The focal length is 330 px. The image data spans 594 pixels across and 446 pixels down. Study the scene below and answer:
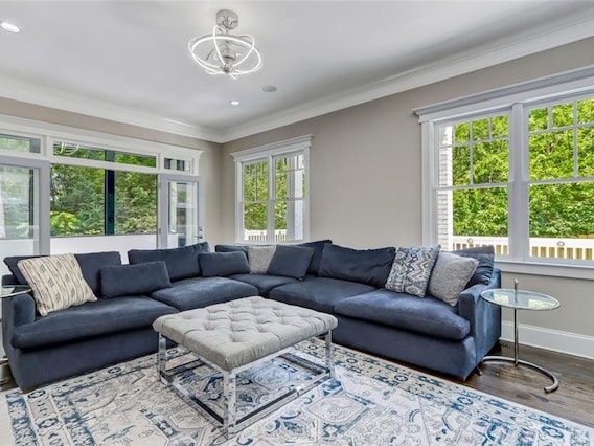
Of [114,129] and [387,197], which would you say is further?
[114,129]

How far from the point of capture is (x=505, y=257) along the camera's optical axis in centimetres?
326

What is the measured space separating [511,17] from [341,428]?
3392mm

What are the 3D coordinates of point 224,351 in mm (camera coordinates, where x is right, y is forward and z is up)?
(-408, 1850, -723)

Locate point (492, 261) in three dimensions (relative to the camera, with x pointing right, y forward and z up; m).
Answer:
(1.77, 2.94, -0.35)

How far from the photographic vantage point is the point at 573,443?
1700 mm

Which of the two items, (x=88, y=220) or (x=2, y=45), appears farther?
(x=88, y=220)

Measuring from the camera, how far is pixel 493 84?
10.7ft

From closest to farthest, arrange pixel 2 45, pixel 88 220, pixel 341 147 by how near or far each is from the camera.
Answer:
pixel 2 45, pixel 341 147, pixel 88 220

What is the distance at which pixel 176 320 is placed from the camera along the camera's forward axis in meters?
2.34

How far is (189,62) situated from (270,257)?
2553 millimetres

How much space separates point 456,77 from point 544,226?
69.4 inches

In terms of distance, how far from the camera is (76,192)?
705 cm

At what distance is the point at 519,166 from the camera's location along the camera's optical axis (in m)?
3.17

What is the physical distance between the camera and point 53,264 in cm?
288

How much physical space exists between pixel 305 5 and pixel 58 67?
9.65 ft

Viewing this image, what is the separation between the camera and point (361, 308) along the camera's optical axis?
288 cm

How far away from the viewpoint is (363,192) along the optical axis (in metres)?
4.28

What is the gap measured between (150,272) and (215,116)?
9.85ft

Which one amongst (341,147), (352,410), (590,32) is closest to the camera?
(352,410)

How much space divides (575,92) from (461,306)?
2.20 metres

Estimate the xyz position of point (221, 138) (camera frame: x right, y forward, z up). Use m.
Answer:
(-1.48, 6.41, 1.64)

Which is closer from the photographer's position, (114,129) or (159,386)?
(159,386)
